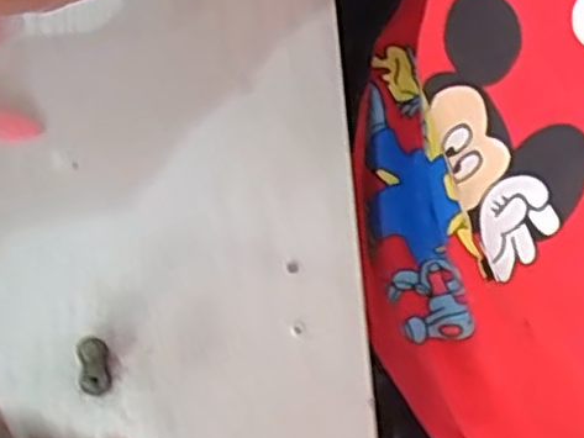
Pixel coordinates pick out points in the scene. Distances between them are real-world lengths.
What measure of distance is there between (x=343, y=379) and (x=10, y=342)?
0.463 ft

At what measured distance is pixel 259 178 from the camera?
0.358m

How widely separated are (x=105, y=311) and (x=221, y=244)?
0.056 metres

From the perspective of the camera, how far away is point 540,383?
0.285 meters

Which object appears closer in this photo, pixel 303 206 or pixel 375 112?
pixel 303 206

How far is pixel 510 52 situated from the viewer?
0.269 m

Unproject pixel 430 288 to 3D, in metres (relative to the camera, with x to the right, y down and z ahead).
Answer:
(0.064, 0.032, 0.383)

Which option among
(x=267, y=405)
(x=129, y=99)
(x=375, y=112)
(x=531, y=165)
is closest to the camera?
(x=531, y=165)

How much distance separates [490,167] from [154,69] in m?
0.164

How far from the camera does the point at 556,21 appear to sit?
9.95 inches

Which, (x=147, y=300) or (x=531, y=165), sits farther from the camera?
(x=147, y=300)

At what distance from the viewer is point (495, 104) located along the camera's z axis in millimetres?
281

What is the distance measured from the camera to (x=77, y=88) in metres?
0.369

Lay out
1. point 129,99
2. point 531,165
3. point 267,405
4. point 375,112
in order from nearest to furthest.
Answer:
1. point 531,165
2. point 267,405
3. point 129,99
4. point 375,112

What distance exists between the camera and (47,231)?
35.1 cm

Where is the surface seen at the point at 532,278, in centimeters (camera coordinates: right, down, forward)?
(8.0, 2.0, 27.7)

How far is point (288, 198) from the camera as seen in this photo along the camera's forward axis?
35.4 centimetres

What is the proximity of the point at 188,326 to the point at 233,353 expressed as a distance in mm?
22

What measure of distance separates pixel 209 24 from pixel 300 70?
0.155 feet

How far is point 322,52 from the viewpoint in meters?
0.371

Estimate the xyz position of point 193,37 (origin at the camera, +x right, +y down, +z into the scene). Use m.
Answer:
(-0.045, -0.083, 0.373)

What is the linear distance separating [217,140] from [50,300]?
0.328 feet
